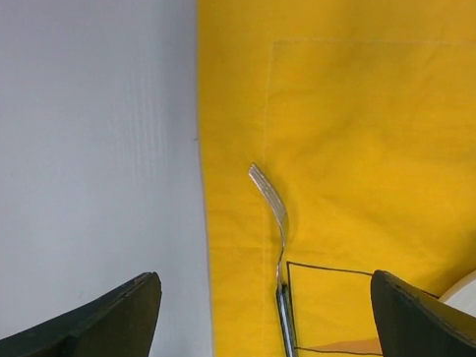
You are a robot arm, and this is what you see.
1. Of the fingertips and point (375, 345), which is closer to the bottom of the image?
point (375, 345)
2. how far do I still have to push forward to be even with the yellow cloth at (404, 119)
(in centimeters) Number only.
12.9
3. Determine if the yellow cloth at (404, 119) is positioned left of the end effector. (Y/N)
N
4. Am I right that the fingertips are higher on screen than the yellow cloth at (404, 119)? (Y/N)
N
